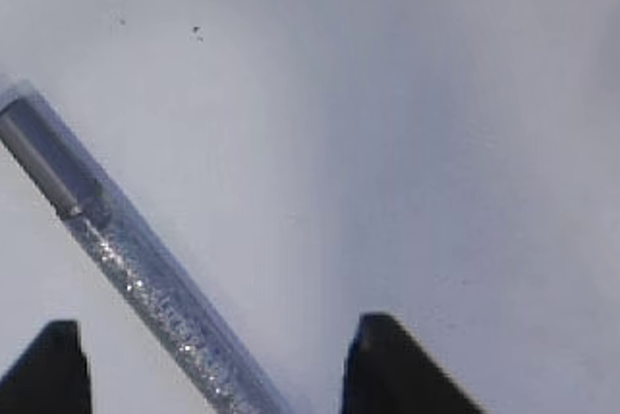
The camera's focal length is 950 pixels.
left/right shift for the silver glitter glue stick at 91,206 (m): 0.03 left
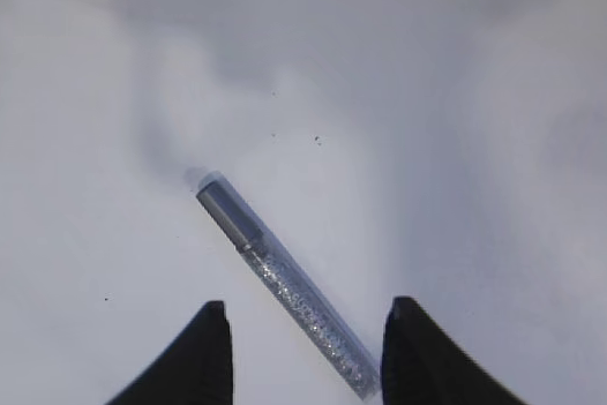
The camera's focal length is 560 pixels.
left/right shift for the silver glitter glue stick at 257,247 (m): 0.02 left
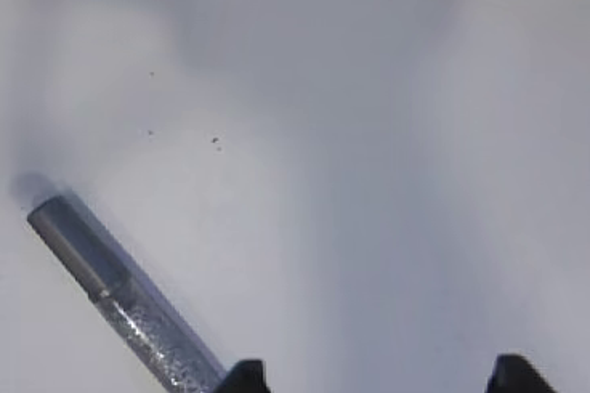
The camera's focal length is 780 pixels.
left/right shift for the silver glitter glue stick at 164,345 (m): 0.06 left
